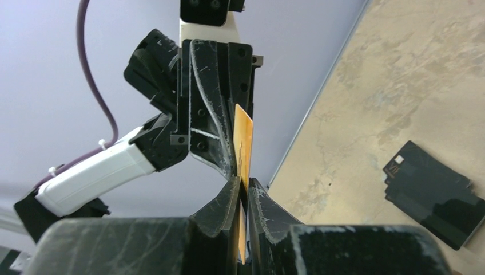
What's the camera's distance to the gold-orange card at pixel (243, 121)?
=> Around 13 centimetres
